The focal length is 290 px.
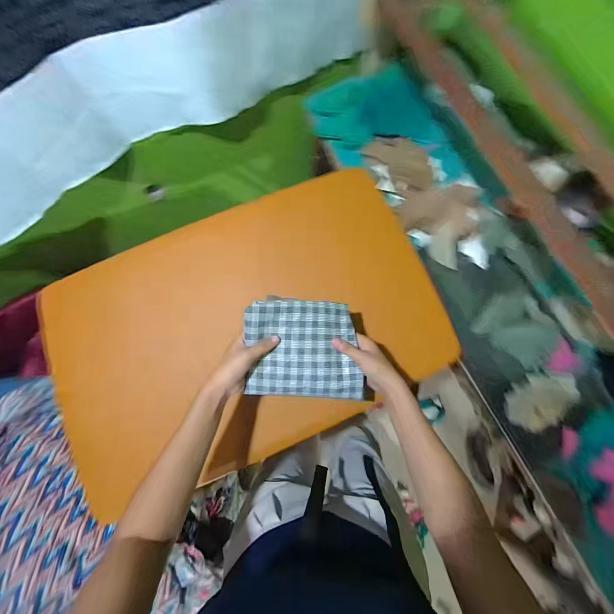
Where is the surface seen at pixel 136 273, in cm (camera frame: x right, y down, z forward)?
(-36.3, -7.2, 62.4)

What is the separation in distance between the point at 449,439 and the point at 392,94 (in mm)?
1264

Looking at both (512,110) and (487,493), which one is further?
(487,493)

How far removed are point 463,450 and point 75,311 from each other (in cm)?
138.3

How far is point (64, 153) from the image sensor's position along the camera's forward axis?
72.5 cm

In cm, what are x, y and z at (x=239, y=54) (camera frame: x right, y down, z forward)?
(-14.7, -55.4, 64.4)

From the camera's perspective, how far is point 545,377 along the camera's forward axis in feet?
2.154

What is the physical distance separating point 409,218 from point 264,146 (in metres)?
0.644

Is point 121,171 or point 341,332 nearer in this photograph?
point 341,332

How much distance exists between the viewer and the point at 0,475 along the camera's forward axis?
2.004ft

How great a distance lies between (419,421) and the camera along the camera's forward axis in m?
0.410

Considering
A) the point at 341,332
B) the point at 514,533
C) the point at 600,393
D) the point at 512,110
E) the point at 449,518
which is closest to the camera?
the point at 449,518

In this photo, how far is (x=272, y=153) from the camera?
1114 millimetres

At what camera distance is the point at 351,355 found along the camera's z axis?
1.522 ft

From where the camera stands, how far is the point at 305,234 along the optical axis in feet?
2.705

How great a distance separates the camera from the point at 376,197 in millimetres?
762

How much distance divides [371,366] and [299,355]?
4.50 inches

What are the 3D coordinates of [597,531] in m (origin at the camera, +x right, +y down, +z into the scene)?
(0.603, 0.466, 0.610)

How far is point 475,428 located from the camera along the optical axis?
1140 millimetres

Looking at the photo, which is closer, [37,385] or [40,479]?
[40,479]

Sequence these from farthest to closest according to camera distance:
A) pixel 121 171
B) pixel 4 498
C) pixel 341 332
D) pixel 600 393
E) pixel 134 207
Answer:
pixel 134 207, pixel 121 171, pixel 600 393, pixel 4 498, pixel 341 332

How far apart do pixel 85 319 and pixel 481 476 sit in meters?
1.428

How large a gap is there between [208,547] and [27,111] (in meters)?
1.082
